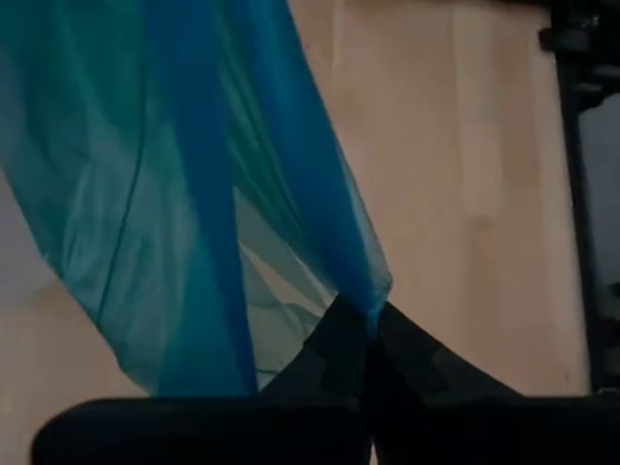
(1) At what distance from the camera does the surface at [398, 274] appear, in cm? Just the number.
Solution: 35.9
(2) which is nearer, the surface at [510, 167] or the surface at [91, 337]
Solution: surface at [91, 337]
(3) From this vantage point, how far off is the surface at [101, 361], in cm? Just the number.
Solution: 31.1
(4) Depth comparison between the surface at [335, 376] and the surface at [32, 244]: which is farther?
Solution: surface at [32, 244]
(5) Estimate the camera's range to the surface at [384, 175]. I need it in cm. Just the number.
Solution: 37.8
